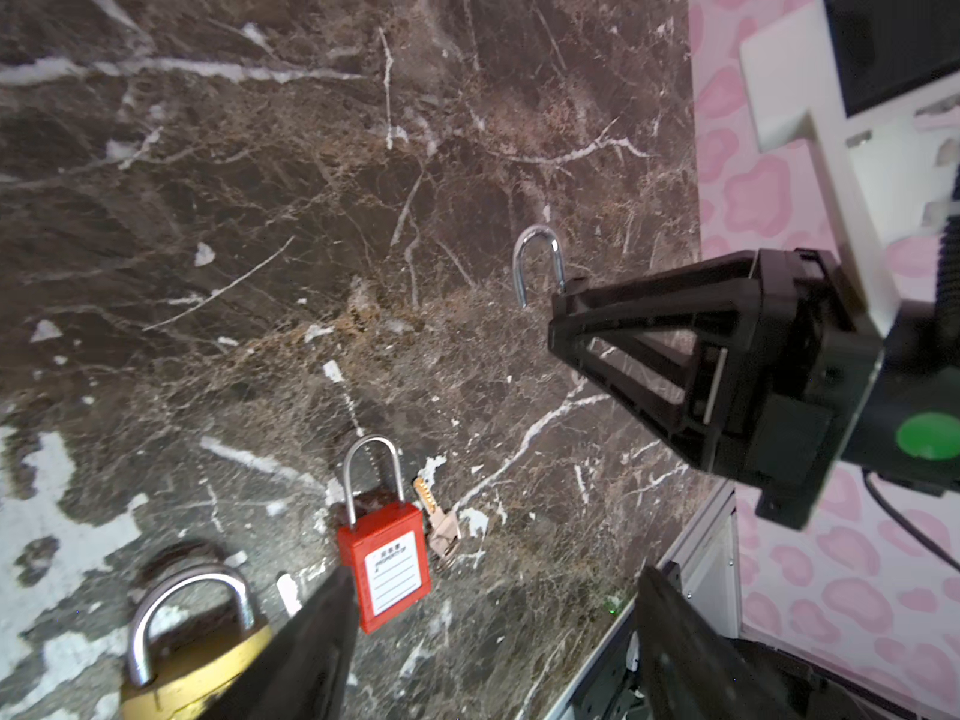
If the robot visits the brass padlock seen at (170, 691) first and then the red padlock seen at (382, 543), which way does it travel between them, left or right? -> right
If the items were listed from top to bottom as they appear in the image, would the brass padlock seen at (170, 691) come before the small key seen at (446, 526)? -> no
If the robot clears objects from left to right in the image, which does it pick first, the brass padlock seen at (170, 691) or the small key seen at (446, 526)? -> the brass padlock
